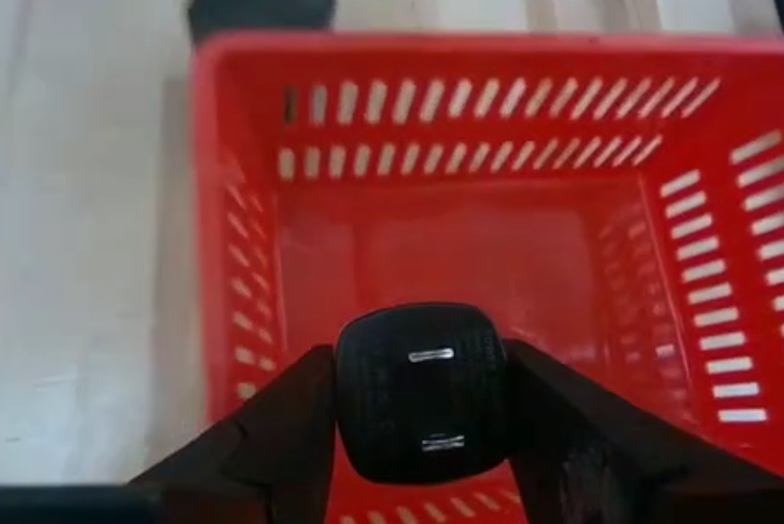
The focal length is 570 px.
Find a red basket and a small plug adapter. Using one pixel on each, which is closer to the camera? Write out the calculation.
Red basket: pixel (508, 244), depth ≈ 17.4 cm
Small plug adapter: pixel (423, 389), depth ≈ 9.2 cm
Depths: 9.2 < 17.4
Closer: small plug adapter
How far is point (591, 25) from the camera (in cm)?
20.5
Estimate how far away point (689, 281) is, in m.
0.17
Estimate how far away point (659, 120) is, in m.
0.16
